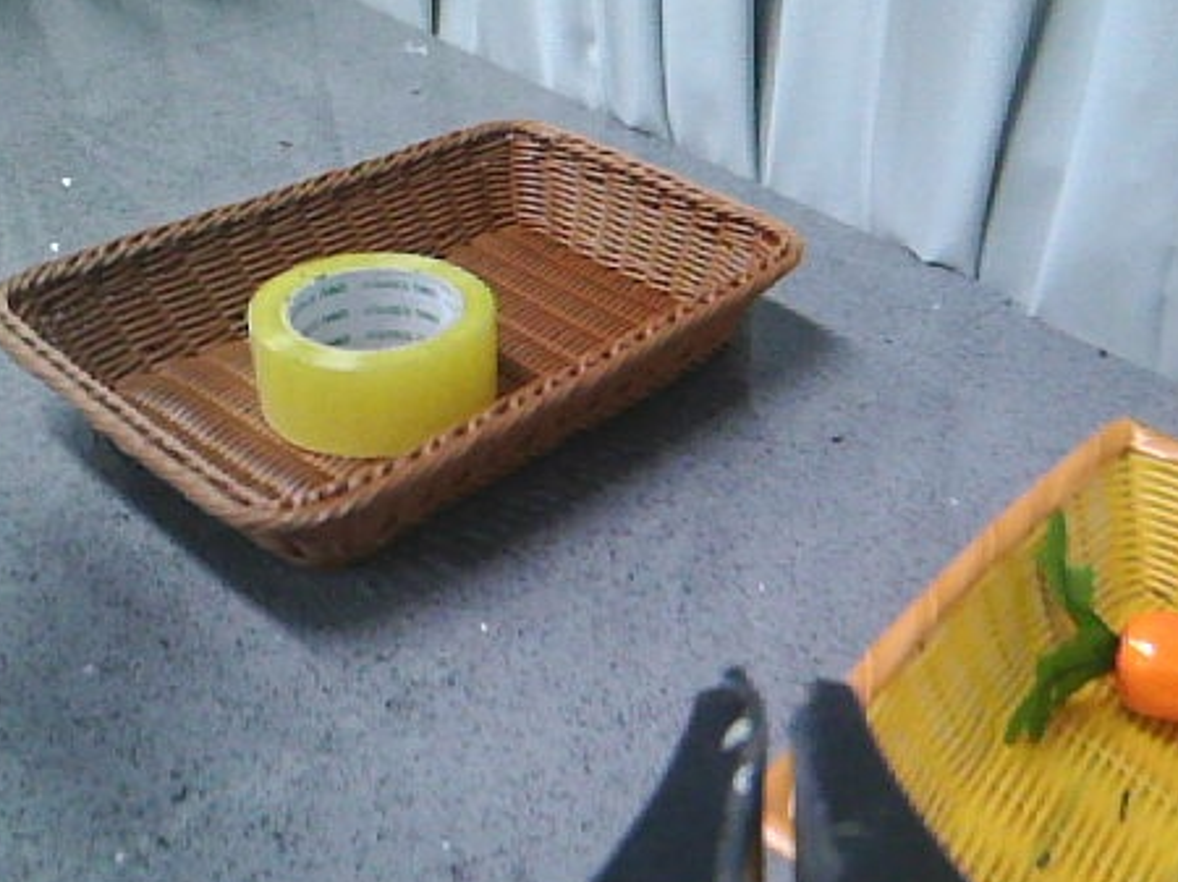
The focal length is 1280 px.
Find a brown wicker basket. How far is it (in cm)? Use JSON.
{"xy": [624, 270], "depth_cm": 74.8}
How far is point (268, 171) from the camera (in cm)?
84.9
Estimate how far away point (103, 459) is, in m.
0.59
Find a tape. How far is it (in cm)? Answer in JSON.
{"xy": [367, 383], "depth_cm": 56.0}
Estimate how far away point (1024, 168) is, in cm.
76.1
